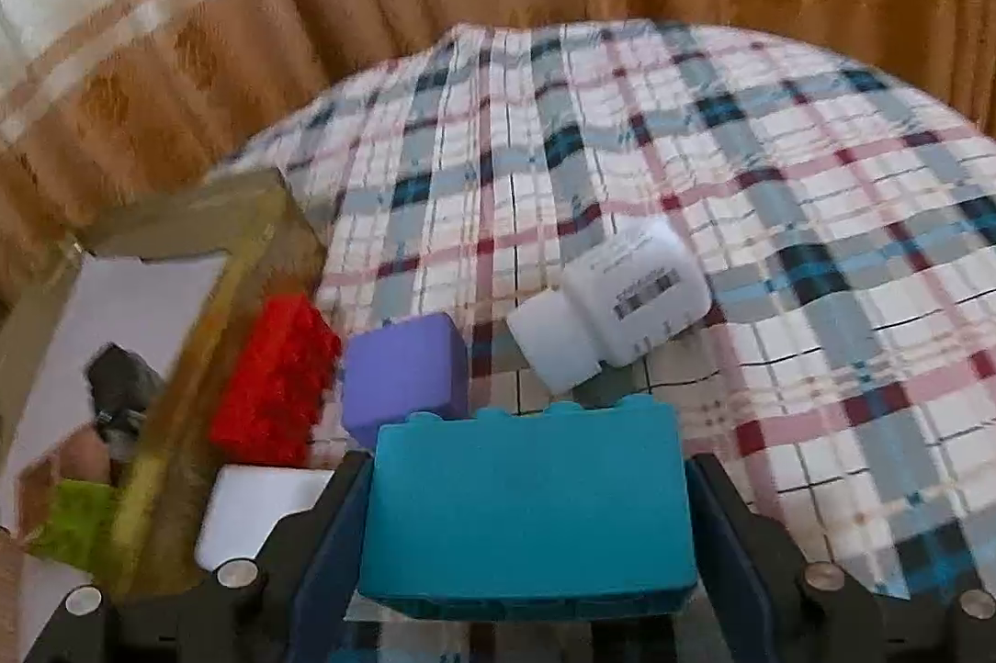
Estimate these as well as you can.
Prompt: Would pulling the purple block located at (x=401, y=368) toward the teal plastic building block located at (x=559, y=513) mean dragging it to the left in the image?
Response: No.

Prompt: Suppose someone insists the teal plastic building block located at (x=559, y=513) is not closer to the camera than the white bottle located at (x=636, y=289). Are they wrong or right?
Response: Wrong.

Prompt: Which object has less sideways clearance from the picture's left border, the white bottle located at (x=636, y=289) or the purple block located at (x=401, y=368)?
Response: The purple block.

